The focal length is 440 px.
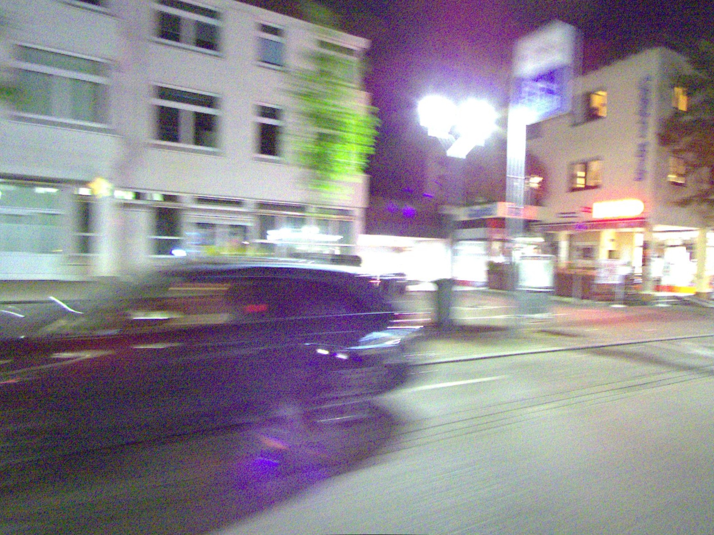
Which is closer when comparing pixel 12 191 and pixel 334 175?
pixel 334 175

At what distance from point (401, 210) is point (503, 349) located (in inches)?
611

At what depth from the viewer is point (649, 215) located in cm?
1741

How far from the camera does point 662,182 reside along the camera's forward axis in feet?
58.0

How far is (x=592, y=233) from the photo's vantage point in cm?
2280

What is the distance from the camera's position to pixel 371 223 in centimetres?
2174

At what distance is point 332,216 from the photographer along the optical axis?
67.8 ft

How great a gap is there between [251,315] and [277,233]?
16.2 meters

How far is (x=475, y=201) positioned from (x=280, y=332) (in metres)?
20.0

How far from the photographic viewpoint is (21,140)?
14.3 m

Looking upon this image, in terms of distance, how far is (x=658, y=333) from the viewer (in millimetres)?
9423

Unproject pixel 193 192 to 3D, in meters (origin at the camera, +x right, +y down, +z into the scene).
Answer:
(-6.62, -2.90, 18.16)

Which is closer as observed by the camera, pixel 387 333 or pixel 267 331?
pixel 267 331

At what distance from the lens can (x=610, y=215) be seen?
61.3 ft

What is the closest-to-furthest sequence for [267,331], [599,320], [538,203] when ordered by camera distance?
[267,331], [599,320], [538,203]

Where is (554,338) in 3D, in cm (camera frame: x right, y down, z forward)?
(390, 134, 847)

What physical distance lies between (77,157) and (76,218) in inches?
92.0

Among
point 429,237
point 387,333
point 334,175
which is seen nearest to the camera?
point 387,333

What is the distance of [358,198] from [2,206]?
13.3 m

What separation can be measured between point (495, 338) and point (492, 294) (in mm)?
9829

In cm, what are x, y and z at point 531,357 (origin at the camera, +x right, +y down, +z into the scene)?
(279, 139, 689)

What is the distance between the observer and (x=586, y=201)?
64.9 feet
